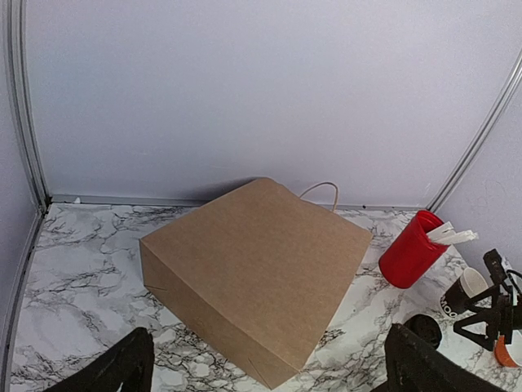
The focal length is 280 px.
Prompt: How far do the fingertips need to slide left or right to match up with the brown paper bag at pixel x=252, y=277, in centimeters? Roughly is fine.
Response: 2 centimetres left

Prompt: What's the approach distance from the fingertips to the brown paper bag at pixel x=252, y=277, in centimeters? Roughly is fine.
Response: 22 centimetres

